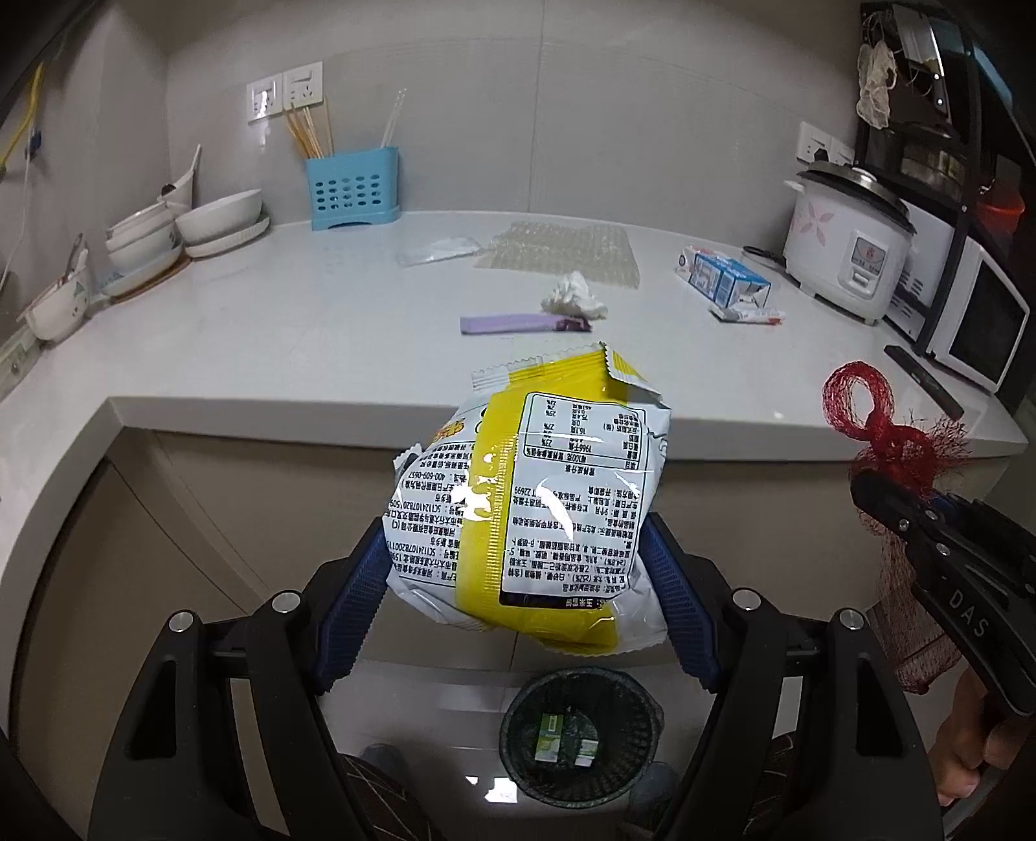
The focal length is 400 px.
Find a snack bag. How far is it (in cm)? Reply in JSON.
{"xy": [512, 524], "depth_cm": 9.8}
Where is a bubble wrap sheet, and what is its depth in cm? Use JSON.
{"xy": [599, 252], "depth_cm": 46.1}
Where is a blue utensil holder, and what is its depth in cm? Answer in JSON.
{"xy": [350, 185], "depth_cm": 52.5}
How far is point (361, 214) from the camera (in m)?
0.563
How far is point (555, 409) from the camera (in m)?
0.115
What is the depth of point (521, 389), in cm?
12.1
